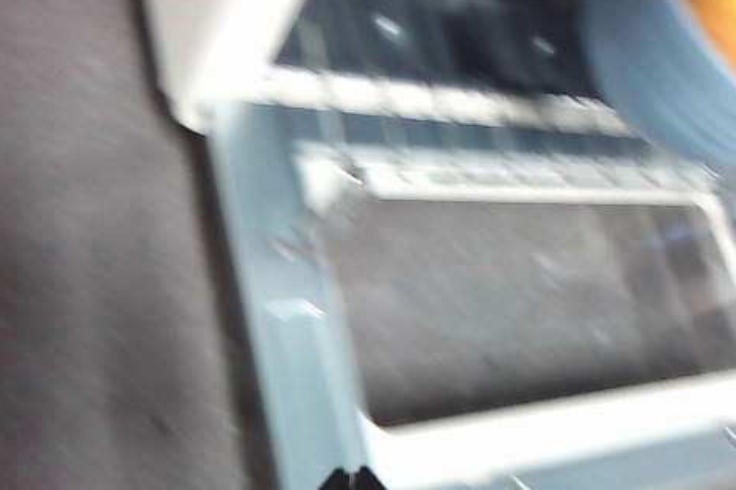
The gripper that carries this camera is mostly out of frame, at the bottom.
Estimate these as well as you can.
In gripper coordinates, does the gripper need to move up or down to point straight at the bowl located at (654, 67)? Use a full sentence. In the gripper's own frame, the vertical direction toward the bowl located at (654, 67) is up.
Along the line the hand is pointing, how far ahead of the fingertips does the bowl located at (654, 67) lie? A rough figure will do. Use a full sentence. The approach-axis offset between the TCP and the bowl located at (654, 67) is 20 cm.
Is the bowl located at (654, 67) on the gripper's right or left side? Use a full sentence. To line up with the bowl located at (654, 67), the gripper must shift right.
